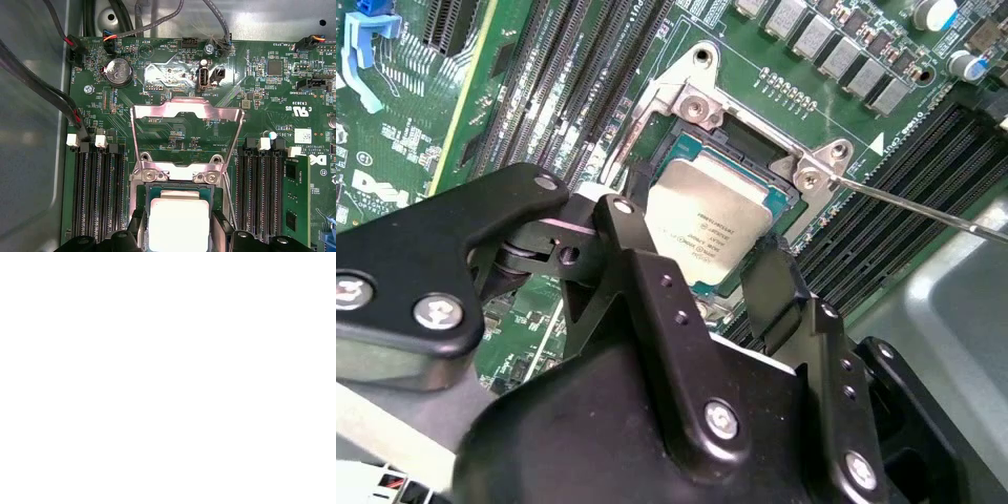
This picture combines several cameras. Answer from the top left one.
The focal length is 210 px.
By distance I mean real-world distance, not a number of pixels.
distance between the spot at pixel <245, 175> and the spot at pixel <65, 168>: 5 in
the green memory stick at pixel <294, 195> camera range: 5 in
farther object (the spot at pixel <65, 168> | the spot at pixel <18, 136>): The spot at pixel <65, 168>
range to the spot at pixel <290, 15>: 7 in
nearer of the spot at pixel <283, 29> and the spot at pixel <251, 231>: The spot at pixel <251, 231>
